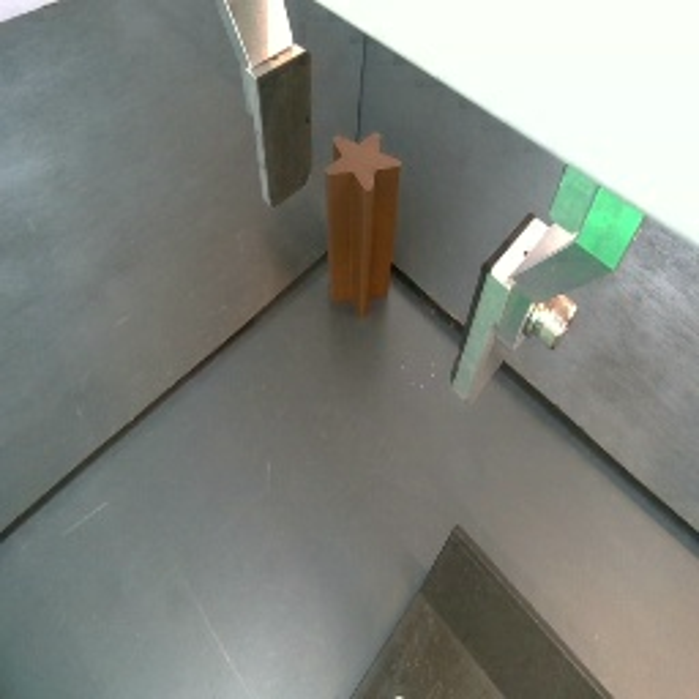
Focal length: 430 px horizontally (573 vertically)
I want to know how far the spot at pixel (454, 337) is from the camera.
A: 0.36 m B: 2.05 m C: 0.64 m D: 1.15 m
A: 0.36 m
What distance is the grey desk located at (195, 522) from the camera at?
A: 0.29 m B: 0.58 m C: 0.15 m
A: 0.29 m
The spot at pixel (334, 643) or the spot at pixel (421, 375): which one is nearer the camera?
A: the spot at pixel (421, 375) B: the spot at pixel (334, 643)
B: the spot at pixel (334, 643)
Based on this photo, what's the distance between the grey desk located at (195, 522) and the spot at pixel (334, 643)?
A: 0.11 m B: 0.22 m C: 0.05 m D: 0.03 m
A: 0.11 m
